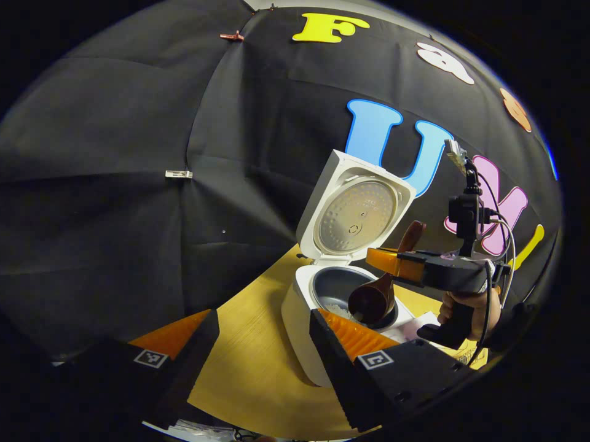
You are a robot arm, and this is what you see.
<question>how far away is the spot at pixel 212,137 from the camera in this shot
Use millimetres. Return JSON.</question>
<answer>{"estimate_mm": 543}</answer>
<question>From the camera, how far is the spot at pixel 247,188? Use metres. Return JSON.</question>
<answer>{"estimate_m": 0.681}</answer>
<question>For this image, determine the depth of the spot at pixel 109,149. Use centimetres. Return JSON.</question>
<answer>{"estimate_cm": 27.8}</answer>
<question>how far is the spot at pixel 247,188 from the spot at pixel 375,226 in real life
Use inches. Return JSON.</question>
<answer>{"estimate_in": 18.2}</answer>
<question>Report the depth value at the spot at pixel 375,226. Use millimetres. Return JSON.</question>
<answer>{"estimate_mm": 414}</answer>
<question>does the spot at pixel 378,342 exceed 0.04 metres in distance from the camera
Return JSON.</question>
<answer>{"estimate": true}</answer>
